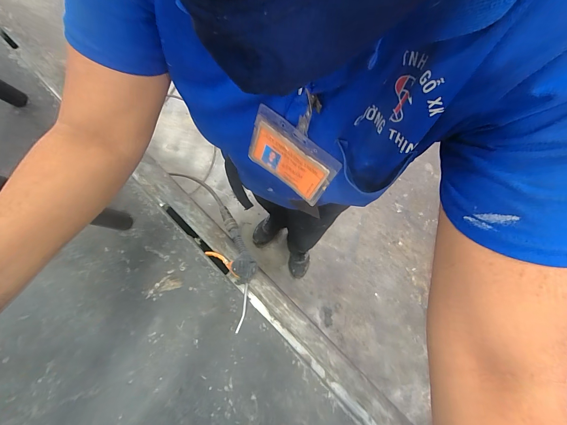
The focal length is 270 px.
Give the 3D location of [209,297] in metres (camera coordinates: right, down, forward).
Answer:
(-0.160, 0.183, 0.586)

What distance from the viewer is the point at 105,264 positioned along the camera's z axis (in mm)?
594

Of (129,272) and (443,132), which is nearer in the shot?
(443,132)

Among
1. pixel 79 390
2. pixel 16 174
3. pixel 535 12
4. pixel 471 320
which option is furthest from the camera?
pixel 79 390

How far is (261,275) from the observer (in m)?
0.601

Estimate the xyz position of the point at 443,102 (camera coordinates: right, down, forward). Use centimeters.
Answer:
(10.0, -6.8, 16.9)

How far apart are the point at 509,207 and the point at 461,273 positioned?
0.173 feet

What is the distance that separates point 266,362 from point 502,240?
52.5cm

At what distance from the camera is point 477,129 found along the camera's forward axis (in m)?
0.163

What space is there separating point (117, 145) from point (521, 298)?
35.0 cm

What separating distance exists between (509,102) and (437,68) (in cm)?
4.4

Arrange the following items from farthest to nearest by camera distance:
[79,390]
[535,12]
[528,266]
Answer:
1. [79,390]
2. [528,266]
3. [535,12]

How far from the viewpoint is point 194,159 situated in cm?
142.4

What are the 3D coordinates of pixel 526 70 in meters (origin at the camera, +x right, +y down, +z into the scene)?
(0.119, -0.070, 0.133)

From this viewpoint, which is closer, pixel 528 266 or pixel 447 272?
pixel 528 266

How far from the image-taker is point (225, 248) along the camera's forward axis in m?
0.614

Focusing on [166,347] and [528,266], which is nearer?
[528,266]

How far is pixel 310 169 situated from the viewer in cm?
28.7

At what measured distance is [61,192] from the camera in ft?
0.818

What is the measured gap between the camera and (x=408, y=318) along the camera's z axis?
125.1 centimetres

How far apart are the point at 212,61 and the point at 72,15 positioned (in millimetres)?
115

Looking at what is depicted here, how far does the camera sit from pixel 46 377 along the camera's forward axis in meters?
0.543

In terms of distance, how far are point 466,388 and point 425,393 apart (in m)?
1.267
